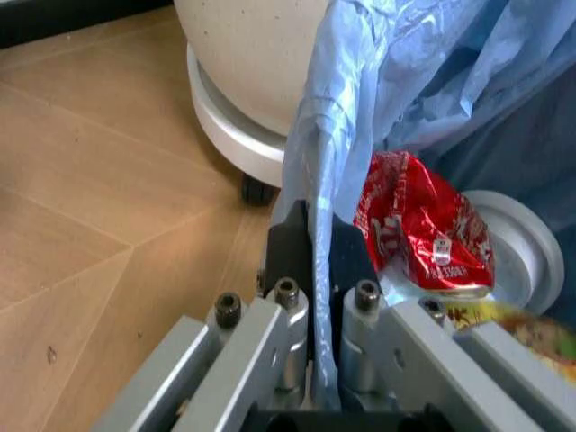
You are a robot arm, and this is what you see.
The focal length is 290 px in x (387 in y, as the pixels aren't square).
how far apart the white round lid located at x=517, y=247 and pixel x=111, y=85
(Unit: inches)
approximately 25.2 inches
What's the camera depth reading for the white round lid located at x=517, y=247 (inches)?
approximately 7.6 inches
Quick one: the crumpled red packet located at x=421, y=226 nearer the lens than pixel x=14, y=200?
yes
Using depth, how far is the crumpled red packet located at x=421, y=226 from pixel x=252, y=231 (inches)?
approximately 12.1 inches
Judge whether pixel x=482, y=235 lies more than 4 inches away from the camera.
yes
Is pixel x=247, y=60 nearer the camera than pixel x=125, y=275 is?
yes
